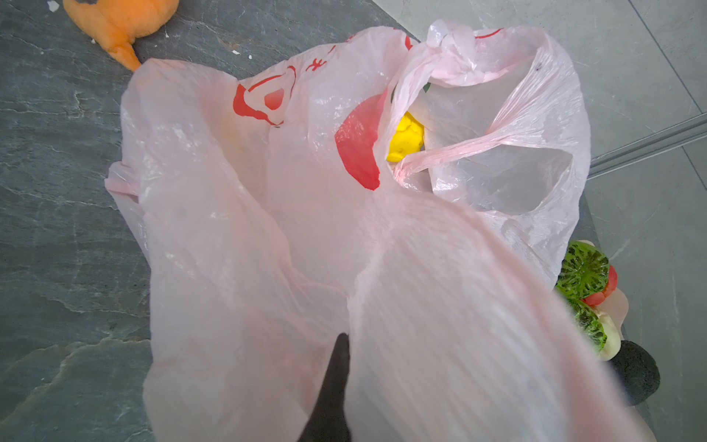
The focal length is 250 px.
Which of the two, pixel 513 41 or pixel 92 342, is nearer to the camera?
pixel 92 342

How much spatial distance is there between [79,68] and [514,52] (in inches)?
12.71

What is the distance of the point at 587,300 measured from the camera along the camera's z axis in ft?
1.136

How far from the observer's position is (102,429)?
140 mm

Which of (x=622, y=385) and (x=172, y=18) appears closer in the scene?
(x=172, y=18)

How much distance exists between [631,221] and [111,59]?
992 mm

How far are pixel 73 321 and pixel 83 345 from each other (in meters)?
0.014

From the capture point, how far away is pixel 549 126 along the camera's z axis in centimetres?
17.8

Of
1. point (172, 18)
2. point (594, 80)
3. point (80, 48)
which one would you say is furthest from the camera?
point (594, 80)

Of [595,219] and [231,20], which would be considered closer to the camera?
[231,20]

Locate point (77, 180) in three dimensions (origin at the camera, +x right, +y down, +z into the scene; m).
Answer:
(-0.188, -0.018, 0.168)

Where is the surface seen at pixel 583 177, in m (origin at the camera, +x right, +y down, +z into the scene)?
(0.174, -0.022, 0.186)

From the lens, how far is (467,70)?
174 mm

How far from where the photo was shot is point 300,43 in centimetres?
31.4

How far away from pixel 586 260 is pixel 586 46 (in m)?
0.420

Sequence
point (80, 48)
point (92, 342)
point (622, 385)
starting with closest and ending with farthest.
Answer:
1. point (92, 342)
2. point (80, 48)
3. point (622, 385)

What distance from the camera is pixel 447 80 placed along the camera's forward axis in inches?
6.88

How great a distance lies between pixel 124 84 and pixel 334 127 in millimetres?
184

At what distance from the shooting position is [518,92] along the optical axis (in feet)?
0.562

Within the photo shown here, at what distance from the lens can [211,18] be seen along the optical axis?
0.262m

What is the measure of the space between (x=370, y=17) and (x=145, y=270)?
17.83 inches

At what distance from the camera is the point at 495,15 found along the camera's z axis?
45.0 centimetres

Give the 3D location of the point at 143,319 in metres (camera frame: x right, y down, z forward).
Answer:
(-0.137, 0.067, 0.162)
